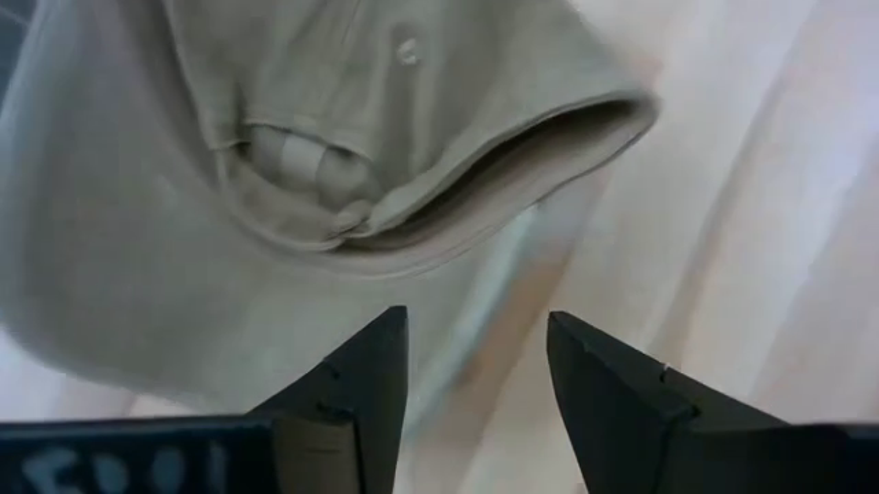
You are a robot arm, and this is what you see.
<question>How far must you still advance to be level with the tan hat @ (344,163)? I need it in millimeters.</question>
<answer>Roughly 71 millimeters ahead of the tips.</answer>
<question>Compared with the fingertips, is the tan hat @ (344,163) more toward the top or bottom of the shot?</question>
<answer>The tan hat @ (344,163) is nearer the top of the shot than the fingertips.</answer>
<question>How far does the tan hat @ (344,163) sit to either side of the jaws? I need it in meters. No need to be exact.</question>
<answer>Something like 0.05 meters left.</answer>
